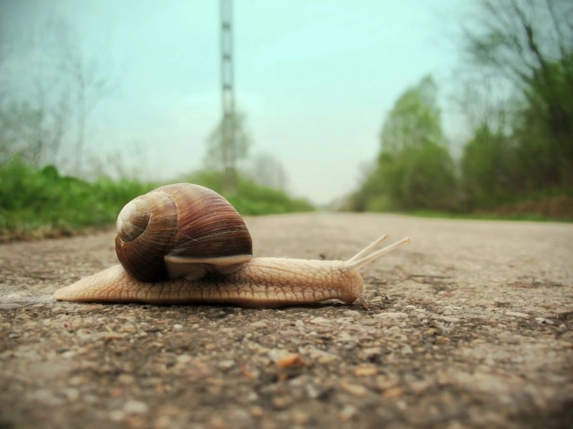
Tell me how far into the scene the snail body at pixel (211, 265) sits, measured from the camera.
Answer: It's 14.3 cm away.
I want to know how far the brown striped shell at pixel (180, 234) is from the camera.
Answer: 14.0 cm, roughly.
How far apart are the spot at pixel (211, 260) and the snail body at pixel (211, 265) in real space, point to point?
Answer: 0.4 cm
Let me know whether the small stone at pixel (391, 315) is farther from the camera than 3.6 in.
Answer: yep
